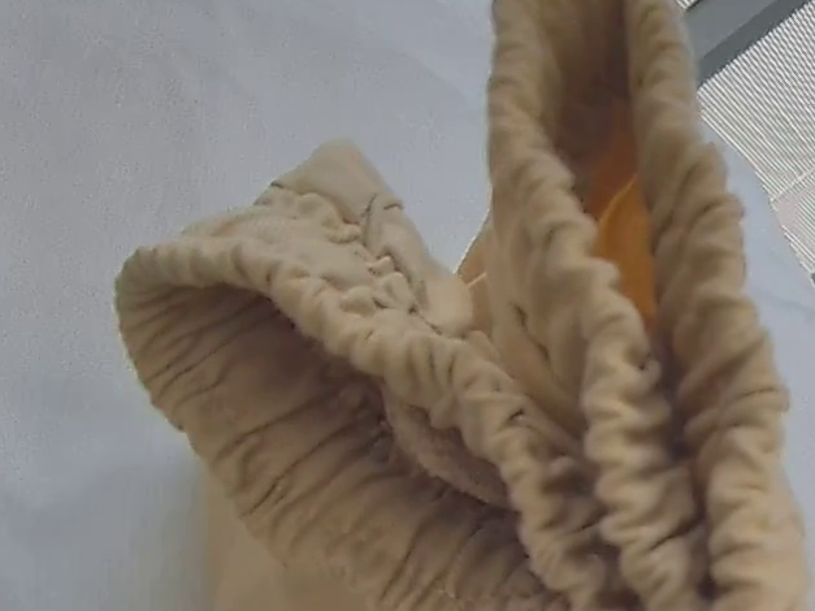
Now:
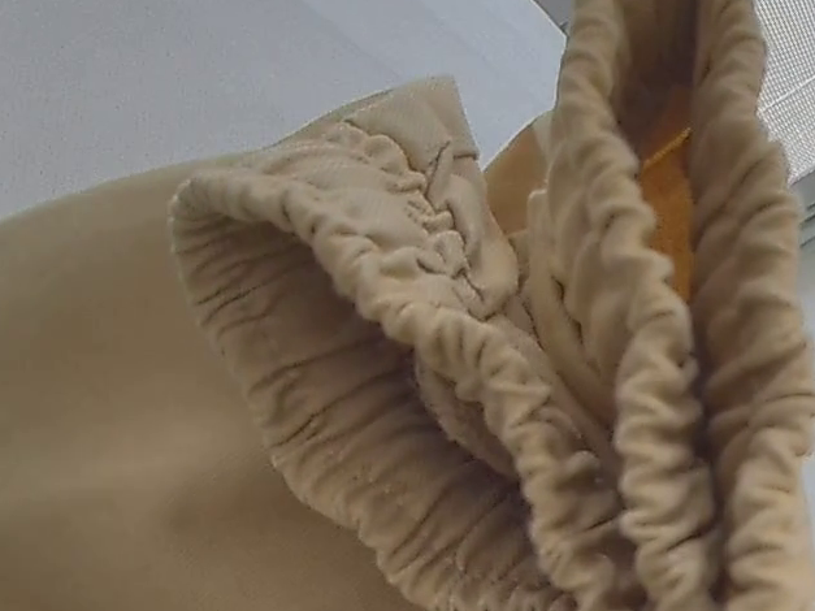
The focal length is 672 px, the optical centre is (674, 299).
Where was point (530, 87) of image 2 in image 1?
hidden
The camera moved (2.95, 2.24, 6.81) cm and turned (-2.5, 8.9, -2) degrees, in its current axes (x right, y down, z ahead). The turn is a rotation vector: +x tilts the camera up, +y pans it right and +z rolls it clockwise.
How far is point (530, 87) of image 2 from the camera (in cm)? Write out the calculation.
In image 1: hidden, so can't triangulate
Estimated depth ≈ 83.0 cm
